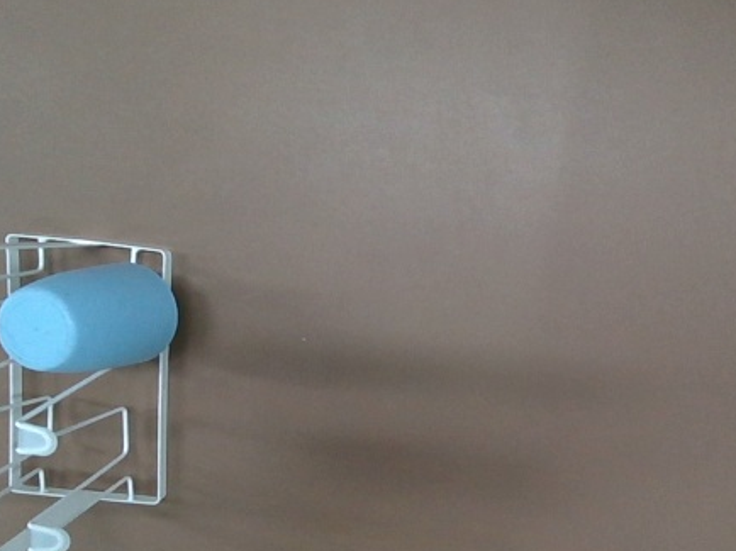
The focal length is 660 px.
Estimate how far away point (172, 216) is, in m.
0.543
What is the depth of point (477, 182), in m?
0.539
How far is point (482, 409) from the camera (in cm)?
57.7
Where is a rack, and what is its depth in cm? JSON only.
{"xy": [70, 492], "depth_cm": 55.0}
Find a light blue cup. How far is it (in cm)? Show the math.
Position in the image: (100, 317)
Edge pixels: (79, 270), (94, 369)
Apparent size = sqrt((94 - 79)^2 + (369 - 270)^2) = 100 px
Physical size: about 6.9 cm
Distance from the camera = focal length * physical size / apparent size = 660 * 6.9 / 100 = 45.5 cm
